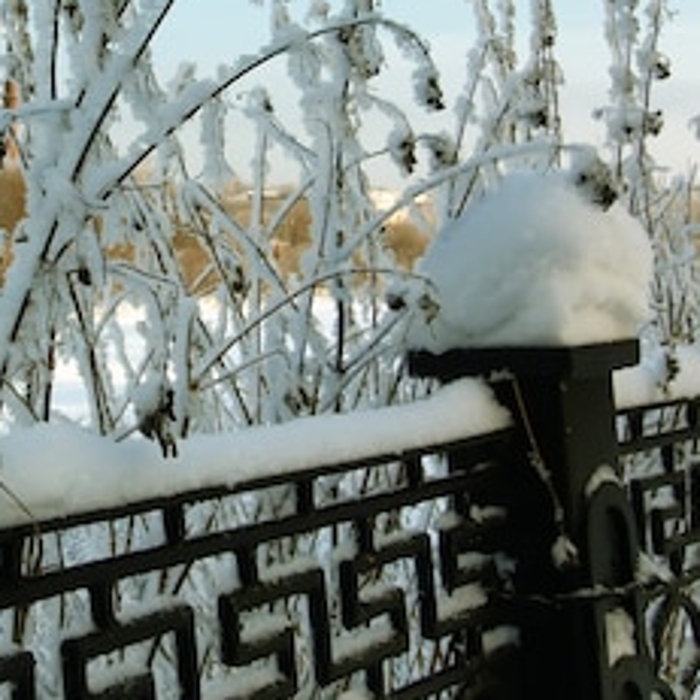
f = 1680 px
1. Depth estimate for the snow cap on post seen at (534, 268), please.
1.72 meters
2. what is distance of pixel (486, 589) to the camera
1.73 meters
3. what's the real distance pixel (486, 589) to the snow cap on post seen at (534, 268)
0.33 meters
